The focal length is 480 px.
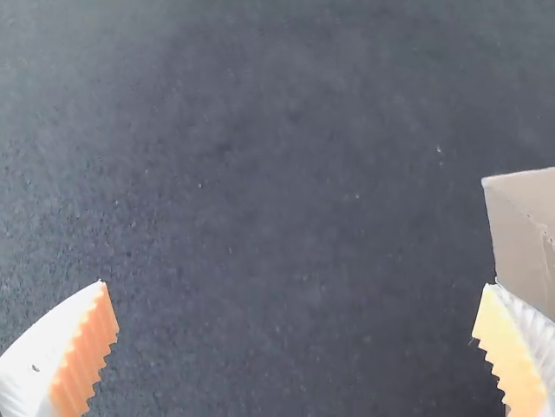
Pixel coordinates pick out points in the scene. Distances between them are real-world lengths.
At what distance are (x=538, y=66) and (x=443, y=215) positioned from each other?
208 mm

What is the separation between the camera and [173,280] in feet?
0.93

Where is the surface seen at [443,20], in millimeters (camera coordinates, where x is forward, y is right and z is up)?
(399, 136, 185)

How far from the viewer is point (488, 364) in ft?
0.87

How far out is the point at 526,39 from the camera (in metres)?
0.40

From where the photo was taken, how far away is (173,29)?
375 millimetres

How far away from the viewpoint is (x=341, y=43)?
0.37 meters

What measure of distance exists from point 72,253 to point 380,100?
0.25 meters

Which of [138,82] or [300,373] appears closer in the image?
[300,373]

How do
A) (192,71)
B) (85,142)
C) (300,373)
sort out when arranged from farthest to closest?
(192,71), (85,142), (300,373)

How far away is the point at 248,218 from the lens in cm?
30.1

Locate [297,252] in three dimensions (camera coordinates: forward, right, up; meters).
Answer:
(0.293, -0.001, -0.021)

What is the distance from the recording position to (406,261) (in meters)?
0.29

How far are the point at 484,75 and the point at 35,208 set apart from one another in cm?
37.5

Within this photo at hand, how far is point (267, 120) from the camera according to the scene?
33.4cm

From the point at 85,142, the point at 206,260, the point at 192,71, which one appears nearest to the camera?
the point at 206,260

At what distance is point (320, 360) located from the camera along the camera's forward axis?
10.47 inches

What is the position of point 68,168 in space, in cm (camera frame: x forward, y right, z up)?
(31.2, -17.0, 3.6)

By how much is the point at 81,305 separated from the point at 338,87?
282 millimetres

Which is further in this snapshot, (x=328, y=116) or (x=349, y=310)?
(x=328, y=116)

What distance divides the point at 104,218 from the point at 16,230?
0.08m

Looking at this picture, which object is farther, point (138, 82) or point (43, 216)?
point (138, 82)

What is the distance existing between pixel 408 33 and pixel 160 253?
27.7cm
